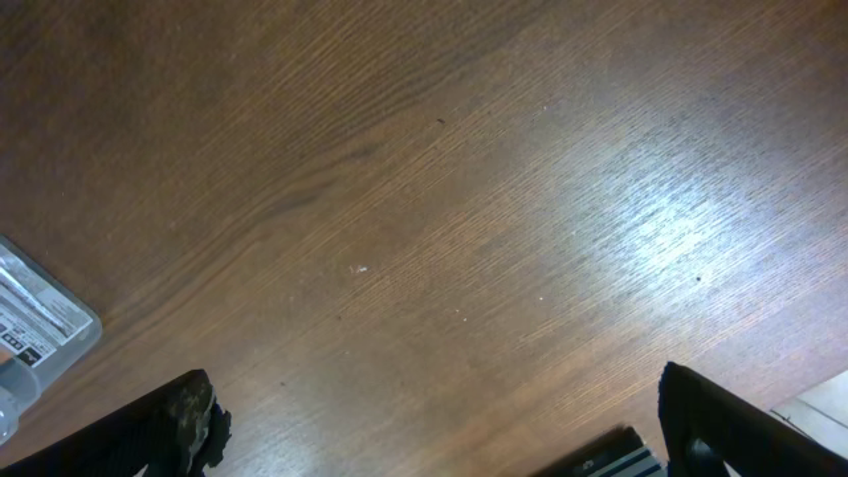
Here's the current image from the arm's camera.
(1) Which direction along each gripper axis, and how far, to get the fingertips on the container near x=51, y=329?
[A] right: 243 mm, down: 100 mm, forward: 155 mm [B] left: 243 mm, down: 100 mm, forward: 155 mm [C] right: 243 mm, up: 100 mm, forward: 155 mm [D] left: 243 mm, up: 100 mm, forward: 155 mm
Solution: B
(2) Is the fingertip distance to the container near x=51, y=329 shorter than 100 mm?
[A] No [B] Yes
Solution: A
